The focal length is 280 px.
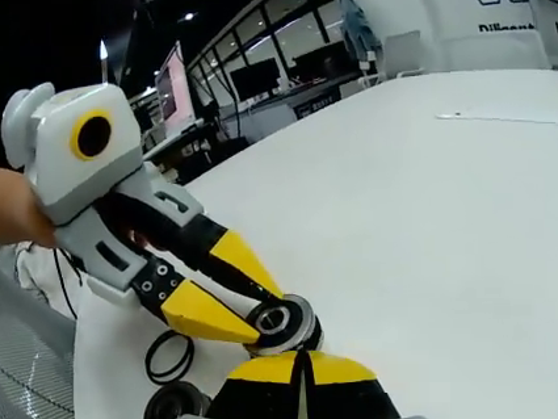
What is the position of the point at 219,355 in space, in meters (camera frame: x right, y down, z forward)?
(-0.038, 0.091, 0.155)

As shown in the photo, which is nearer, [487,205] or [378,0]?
[487,205]

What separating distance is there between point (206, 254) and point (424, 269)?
0.420 feet

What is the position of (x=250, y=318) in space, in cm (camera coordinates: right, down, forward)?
(-1.7, 6.1, 14.7)

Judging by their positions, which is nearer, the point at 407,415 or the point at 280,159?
the point at 407,415

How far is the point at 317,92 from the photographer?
79.33 inches

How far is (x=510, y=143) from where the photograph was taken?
224mm

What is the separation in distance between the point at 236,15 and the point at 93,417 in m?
4.67

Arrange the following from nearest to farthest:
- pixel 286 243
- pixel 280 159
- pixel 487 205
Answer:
pixel 487 205 → pixel 286 243 → pixel 280 159

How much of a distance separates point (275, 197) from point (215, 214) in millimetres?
92

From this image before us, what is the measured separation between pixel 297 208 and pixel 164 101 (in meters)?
0.78

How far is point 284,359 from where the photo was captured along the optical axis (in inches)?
3.78

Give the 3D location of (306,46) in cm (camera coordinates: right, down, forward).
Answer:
(34.2, -220.3, 328.9)

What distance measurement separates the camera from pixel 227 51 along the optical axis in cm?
413.4

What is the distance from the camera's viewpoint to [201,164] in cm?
311.2

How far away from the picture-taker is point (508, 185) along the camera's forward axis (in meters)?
0.17

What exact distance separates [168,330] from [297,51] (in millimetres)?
3965

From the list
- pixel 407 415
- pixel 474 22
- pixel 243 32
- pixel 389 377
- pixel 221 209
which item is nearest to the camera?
pixel 407 415

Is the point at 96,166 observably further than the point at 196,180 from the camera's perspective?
No

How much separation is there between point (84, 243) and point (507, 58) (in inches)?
51.08

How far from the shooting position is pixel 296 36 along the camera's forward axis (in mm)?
3298

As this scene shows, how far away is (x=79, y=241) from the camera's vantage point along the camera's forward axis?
13.0 centimetres

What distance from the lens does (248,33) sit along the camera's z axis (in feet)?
12.20
